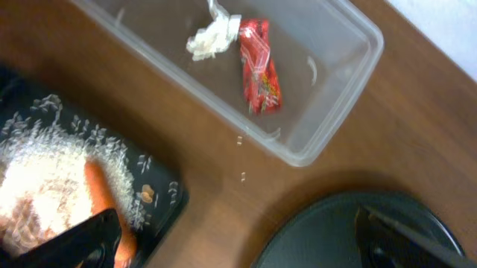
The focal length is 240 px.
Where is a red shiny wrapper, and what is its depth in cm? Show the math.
Pixel: (262, 91)
Endpoints: (250, 19), (265, 112)
Size in the image = sqrt((265 - 250)^2 + (112 - 19)^2) = 94 px
Real size ≈ 13.4 cm
Distance from the camera = focal length * real size / size in the image = 240 * 13.4 / 94 = 34.2 cm
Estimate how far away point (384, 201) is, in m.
0.360
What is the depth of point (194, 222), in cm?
31.5
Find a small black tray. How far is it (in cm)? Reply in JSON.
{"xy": [20, 91], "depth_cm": 29.0}
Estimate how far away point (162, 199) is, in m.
0.307
